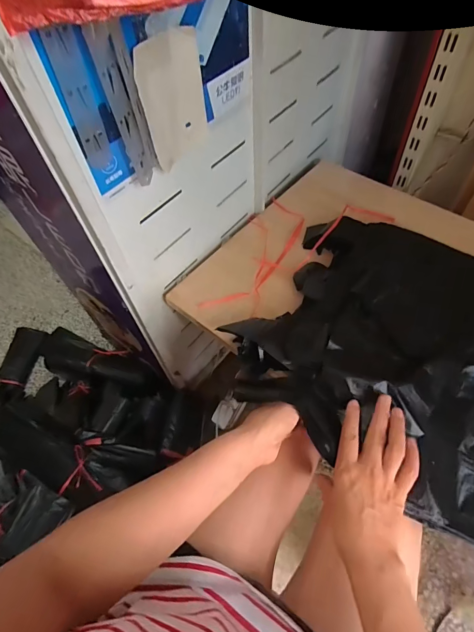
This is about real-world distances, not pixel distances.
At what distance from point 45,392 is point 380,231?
0.90 meters

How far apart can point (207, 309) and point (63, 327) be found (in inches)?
27.96

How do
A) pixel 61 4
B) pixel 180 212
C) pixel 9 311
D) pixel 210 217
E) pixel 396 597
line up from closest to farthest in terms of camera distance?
pixel 61 4
pixel 396 597
pixel 180 212
pixel 210 217
pixel 9 311

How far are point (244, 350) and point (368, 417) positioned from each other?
0.20 meters

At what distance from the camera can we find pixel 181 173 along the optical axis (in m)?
0.53

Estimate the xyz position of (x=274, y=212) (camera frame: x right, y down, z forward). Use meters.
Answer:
(0.076, -0.212, 0.733)

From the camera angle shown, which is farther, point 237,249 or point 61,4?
point 237,249

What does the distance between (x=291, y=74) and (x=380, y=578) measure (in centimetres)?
72.0

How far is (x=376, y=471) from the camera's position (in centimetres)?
39.3

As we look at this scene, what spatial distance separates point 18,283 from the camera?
131.2 centimetres

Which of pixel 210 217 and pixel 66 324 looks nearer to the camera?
pixel 210 217

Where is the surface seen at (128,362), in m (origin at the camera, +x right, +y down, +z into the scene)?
(-0.291, 0.125, 0.965)

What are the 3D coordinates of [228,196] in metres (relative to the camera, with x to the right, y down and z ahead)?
(-0.016, -0.221, 0.665)

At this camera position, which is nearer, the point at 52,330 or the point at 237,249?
the point at 237,249

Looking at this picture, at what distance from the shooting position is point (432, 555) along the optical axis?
77.9 centimetres

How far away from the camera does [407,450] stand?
40.8 cm

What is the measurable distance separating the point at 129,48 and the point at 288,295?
0.40 m

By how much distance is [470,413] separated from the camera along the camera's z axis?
473 millimetres

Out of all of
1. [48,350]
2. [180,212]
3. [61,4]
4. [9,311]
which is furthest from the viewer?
[9,311]

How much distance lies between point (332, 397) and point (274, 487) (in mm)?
137

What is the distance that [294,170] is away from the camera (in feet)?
2.64

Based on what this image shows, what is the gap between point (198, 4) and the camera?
1.337ft

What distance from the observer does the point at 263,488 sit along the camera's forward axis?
1.486ft
